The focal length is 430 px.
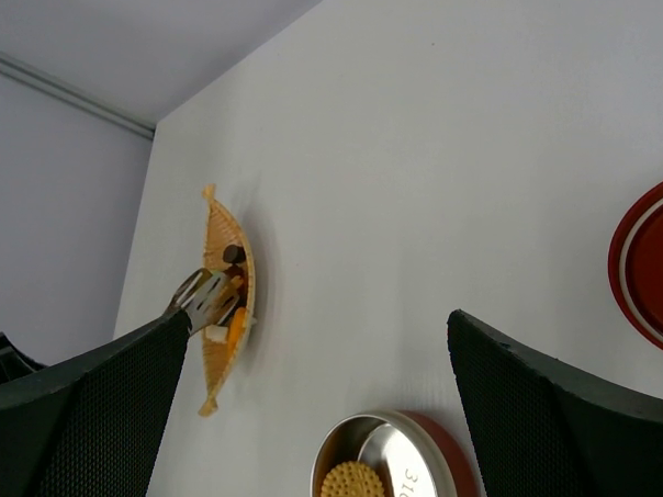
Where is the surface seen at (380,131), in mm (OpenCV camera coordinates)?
(50, -122, 449)

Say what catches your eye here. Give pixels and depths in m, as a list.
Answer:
- tin [415, 473]: 0.315 m
- red lid [647, 264]: 0.253 m

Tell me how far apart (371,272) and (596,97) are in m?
0.223

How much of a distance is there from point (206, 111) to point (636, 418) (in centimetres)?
80.0

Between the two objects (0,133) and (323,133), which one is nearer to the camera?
(323,133)

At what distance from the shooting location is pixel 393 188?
0.415m

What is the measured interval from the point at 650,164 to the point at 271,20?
569mm

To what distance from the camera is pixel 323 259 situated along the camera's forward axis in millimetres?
458

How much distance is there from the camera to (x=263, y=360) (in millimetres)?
481

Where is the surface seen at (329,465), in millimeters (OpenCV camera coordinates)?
(-1, 170, 332)

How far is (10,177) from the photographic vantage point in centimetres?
77.2

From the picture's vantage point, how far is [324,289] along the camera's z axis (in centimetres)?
44.5

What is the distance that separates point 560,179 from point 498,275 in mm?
81

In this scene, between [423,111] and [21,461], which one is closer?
[21,461]

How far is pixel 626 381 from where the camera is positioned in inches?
9.90

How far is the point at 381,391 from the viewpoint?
36.5 centimetres

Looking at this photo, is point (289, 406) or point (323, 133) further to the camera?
point (323, 133)

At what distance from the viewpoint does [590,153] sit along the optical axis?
0.299 m
